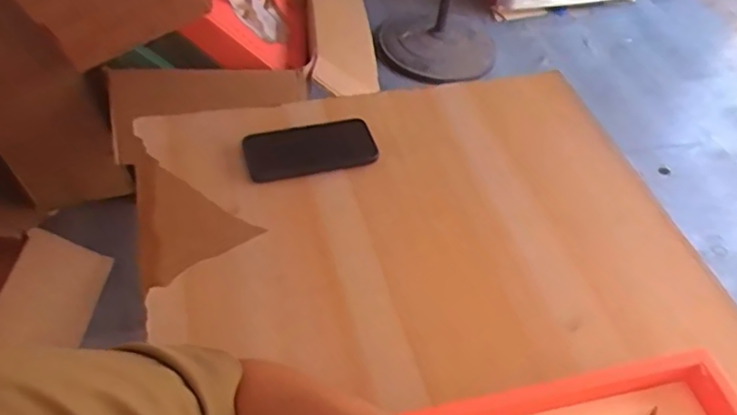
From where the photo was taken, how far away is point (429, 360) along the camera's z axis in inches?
24.63

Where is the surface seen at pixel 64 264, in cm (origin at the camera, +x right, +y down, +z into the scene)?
(-66.8, 12.5, 138.5)

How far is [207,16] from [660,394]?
0.896 metres

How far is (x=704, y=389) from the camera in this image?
55.5cm

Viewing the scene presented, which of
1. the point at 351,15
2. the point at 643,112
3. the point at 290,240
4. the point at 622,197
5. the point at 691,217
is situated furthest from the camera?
the point at 643,112

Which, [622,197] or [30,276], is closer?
[622,197]

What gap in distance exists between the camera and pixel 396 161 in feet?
2.494

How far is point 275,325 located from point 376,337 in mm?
102

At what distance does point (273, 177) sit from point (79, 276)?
2.962 feet

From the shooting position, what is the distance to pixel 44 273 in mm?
1370

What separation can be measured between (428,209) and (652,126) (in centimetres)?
136.8

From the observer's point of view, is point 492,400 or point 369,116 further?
point 369,116

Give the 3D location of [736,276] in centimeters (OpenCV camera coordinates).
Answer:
(93.1, 17.4, 159.7)

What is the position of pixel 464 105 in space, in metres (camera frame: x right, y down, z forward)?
(0.126, -0.134, 0.827)

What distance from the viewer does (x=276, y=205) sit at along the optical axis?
0.701 meters

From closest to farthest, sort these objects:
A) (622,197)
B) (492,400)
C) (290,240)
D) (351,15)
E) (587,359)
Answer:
1. (492,400)
2. (587,359)
3. (290,240)
4. (622,197)
5. (351,15)

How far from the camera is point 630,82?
1.908 meters

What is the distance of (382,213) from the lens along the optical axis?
71.9 cm

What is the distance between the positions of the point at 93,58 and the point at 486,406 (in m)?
0.917

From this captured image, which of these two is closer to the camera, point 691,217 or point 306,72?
point 306,72

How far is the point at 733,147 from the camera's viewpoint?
6.036 ft

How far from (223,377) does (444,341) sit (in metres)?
0.270

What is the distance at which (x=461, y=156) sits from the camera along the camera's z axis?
788 mm
